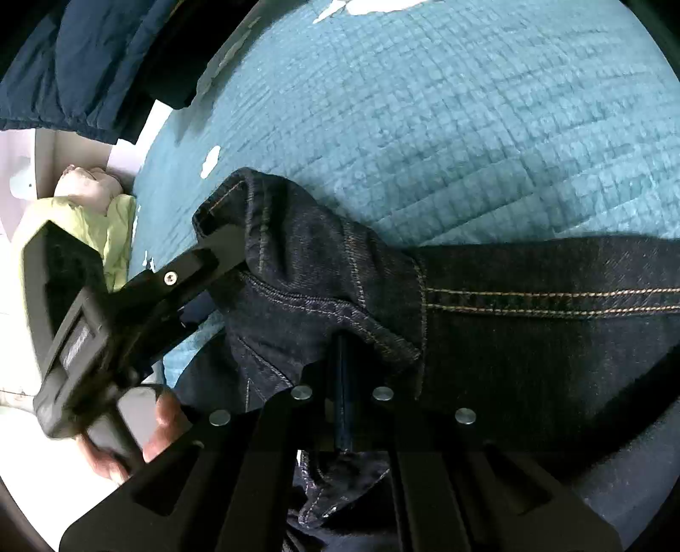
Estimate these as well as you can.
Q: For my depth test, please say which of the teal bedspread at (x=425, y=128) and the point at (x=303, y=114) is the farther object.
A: point at (x=303, y=114)
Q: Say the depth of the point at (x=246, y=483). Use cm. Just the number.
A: 4.2
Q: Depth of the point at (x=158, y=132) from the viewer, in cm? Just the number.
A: 54.9
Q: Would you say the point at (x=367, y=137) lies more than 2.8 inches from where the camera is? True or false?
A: true
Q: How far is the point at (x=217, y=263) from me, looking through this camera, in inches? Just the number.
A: 4.8
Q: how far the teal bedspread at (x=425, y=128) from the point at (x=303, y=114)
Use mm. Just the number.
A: 105
